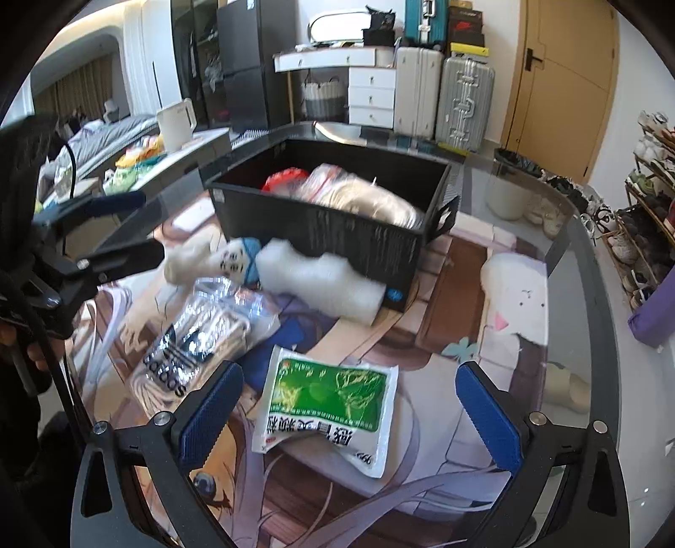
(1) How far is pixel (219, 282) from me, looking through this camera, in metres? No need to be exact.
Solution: I'd estimate 0.18 metres.
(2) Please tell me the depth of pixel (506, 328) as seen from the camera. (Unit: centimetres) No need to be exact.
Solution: I'd say 18 centimetres.
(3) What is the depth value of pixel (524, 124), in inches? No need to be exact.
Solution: Pixel (524, 124) sits about 57 inches away.
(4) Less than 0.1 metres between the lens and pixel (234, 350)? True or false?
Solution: False
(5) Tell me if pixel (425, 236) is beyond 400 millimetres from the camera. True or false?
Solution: False
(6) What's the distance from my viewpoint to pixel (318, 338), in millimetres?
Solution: Its depth is about 173 millimetres.
